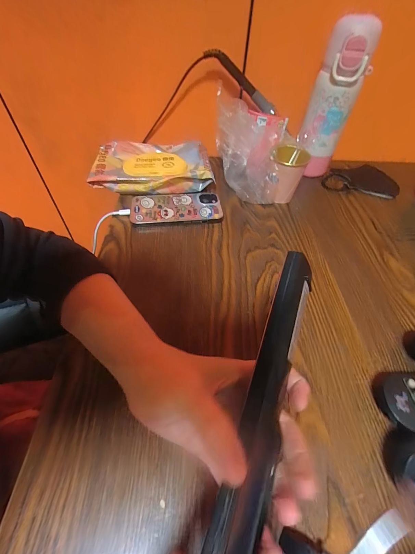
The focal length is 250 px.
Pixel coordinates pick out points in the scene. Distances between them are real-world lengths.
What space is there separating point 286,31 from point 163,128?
13.73 inches

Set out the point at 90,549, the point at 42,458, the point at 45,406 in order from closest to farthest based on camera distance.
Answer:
the point at 90,549 → the point at 42,458 → the point at 45,406

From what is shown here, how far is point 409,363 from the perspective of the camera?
260 millimetres

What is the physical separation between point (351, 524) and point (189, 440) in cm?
13.9

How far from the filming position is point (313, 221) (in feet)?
1.33

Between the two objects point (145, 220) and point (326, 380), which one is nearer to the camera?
point (326, 380)

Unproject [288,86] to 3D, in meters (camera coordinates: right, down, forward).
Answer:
(0.236, -0.555, 0.722)

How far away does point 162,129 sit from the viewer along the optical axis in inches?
26.73

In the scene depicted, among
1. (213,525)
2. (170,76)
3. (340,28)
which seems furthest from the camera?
(340,28)

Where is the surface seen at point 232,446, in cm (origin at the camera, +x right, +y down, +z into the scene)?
(1.2, 8.2, 11.9)

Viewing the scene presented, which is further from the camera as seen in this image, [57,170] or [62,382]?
[57,170]

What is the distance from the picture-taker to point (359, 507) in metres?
0.19

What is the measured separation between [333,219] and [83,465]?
45.2 centimetres

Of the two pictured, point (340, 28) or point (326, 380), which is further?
point (340, 28)

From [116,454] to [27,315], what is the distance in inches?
17.82

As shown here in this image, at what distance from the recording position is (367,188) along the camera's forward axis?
0.47 meters

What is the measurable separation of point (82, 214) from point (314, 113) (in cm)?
58.7

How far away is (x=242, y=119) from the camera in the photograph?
1.381 feet

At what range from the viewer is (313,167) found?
0.47 metres

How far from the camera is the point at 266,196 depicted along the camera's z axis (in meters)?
0.42

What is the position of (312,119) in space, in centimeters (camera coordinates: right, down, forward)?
(18.3, -27.4, 43.0)

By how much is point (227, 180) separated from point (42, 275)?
0.34 meters

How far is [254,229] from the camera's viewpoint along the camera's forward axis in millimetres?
397
